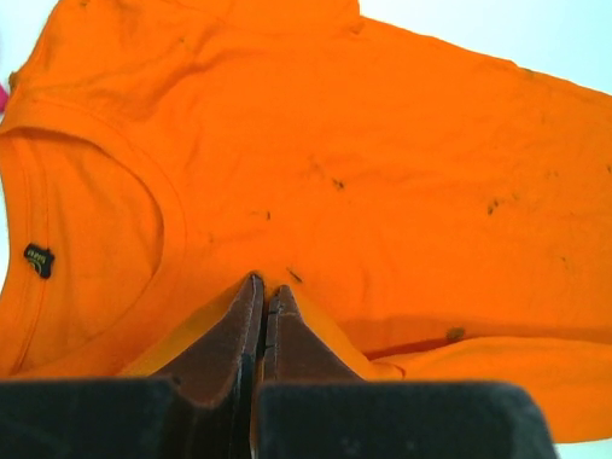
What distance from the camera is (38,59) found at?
0.286 m

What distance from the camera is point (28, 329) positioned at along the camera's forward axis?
0.880 ft

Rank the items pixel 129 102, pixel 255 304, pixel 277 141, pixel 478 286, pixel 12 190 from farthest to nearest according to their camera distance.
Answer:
pixel 478 286 → pixel 277 141 → pixel 129 102 → pixel 12 190 → pixel 255 304

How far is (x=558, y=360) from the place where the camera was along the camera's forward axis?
394 millimetres

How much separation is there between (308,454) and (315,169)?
13.05 inches

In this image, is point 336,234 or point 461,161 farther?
point 461,161

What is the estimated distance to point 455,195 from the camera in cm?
40.6

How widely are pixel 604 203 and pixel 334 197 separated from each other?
0.980ft

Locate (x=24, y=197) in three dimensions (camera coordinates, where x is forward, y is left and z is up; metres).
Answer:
(0.277, 0.169, 0.019)

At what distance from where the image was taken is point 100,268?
28.8cm

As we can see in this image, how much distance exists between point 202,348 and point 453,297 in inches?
12.96

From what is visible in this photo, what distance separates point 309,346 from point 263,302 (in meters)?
0.033

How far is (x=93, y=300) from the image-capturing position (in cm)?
28.4

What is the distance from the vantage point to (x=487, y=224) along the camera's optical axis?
0.414 m

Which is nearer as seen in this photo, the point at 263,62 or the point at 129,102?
the point at 129,102

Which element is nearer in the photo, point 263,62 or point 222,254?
point 222,254

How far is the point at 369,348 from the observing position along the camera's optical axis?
0.351 metres

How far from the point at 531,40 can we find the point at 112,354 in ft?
1.539

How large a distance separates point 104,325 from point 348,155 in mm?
213

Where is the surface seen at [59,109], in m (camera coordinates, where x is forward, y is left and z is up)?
(0.278, 0.147, 0.072)

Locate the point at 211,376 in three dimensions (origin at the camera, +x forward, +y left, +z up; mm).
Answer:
(78, 16, -24)

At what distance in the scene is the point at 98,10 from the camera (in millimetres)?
306

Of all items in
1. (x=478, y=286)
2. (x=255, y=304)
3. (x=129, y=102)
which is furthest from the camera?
(x=478, y=286)
